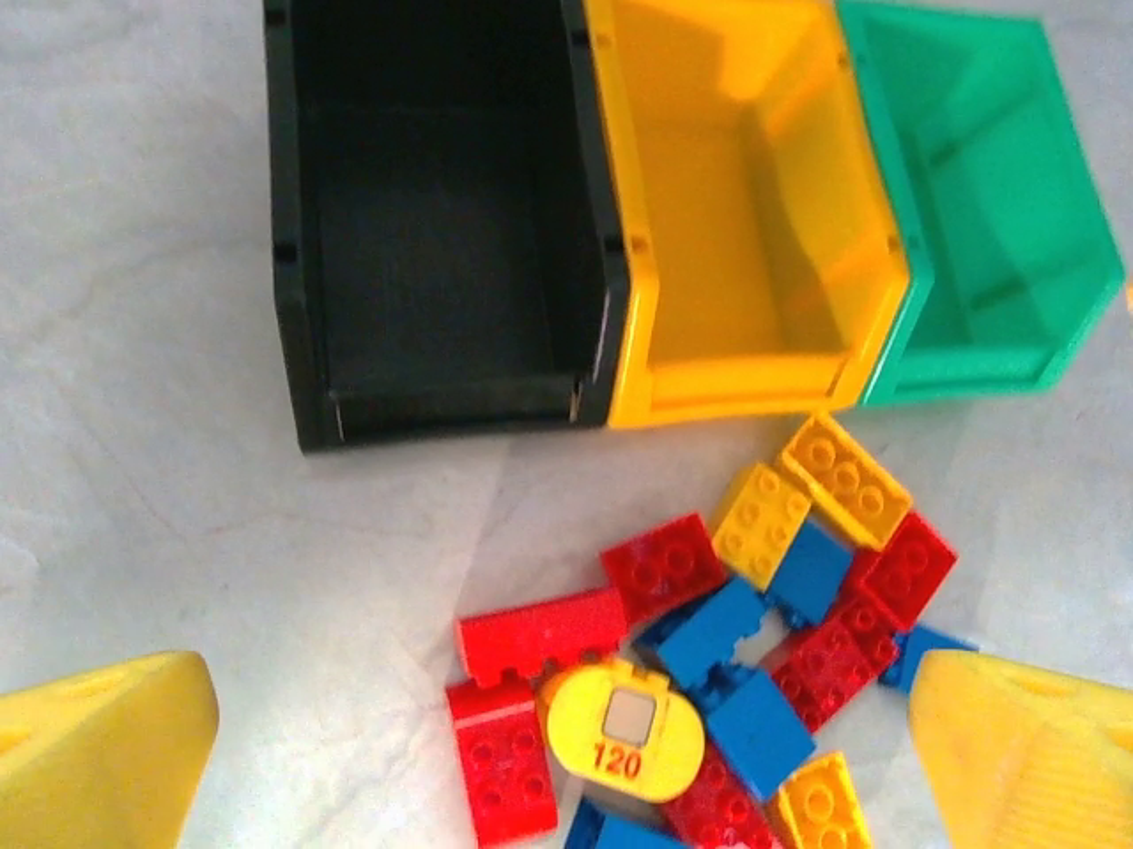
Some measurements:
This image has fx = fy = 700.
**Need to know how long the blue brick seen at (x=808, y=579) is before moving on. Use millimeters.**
Roughly 42 mm at its longest.

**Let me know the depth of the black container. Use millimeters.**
The depth is 316 mm.

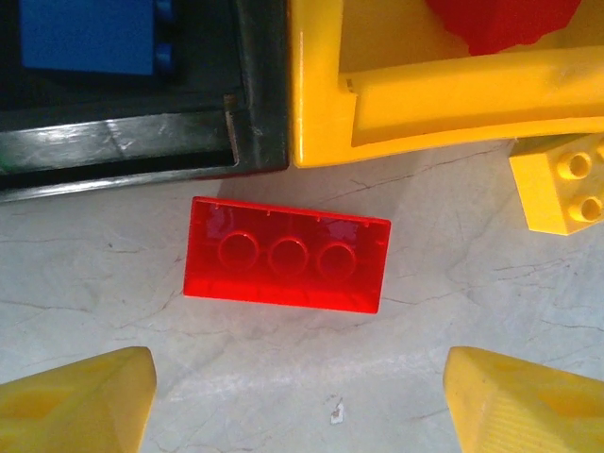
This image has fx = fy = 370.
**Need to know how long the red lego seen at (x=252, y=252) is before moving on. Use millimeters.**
Roughly 64 mm at its longest.

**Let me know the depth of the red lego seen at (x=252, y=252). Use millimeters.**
The depth is 118 mm.

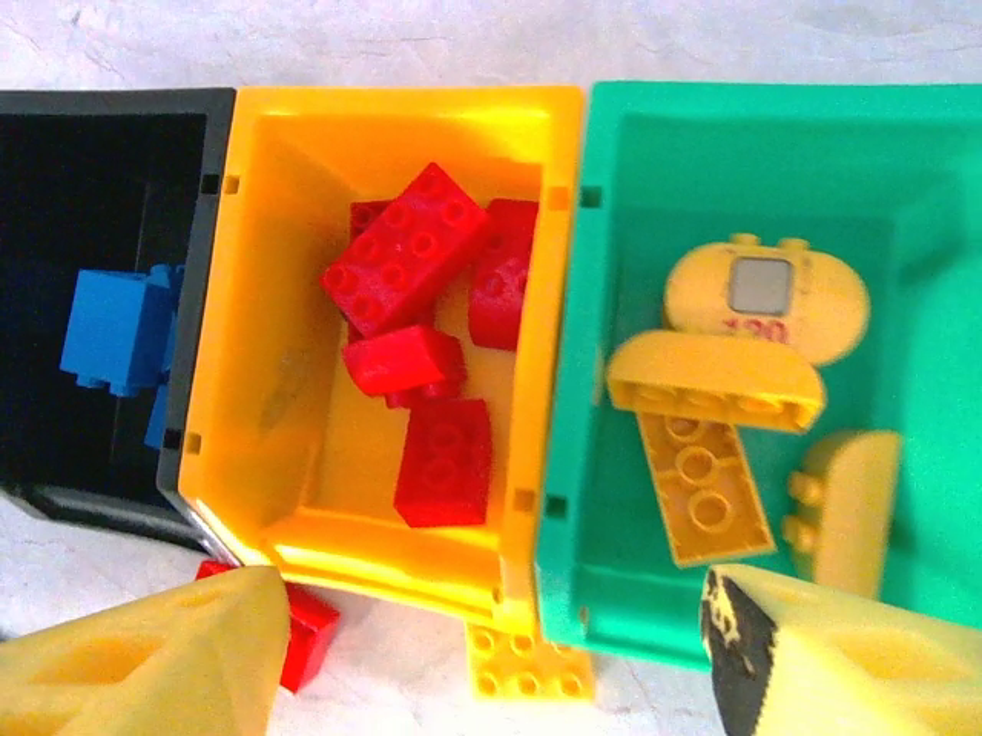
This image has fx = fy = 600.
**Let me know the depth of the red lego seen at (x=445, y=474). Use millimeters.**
The depth is 231 mm.

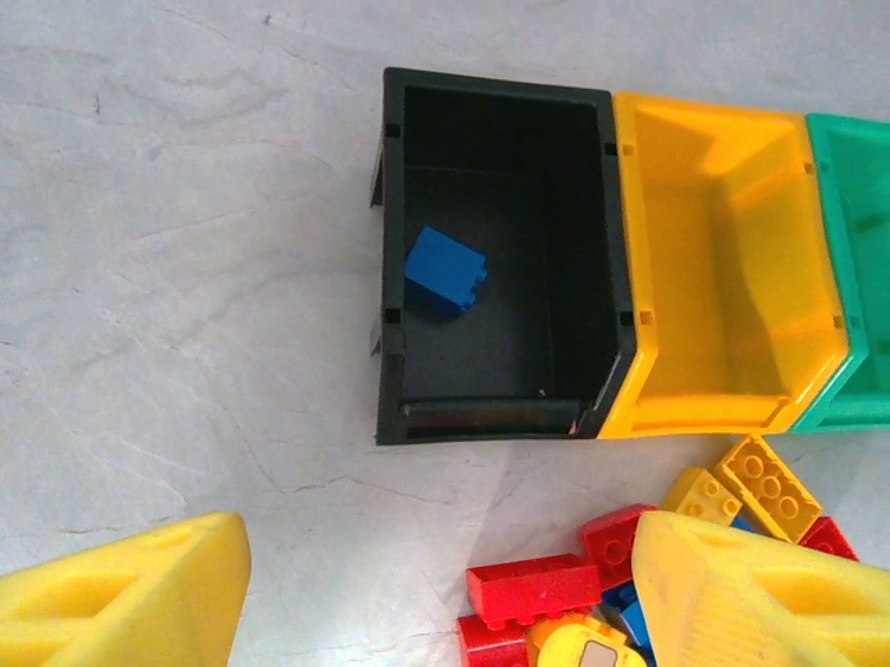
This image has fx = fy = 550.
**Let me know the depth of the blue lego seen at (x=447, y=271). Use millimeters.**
The depth is 295 mm.

